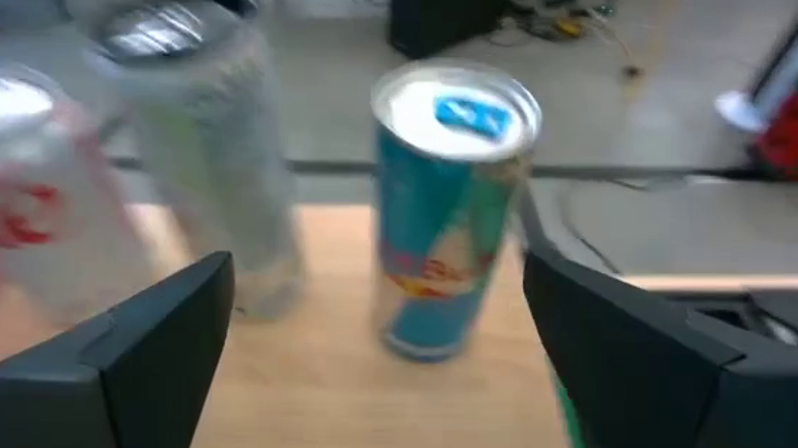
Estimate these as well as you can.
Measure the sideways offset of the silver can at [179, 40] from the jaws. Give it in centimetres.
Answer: 6.3 centimetres left
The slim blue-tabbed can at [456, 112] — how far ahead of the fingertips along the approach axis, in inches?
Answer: 2.2 inches
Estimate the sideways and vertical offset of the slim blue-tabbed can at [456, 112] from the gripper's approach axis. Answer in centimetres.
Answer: 2.5 centimetres right, 2.9 centimetres up
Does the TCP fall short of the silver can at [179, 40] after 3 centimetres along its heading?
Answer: Yes
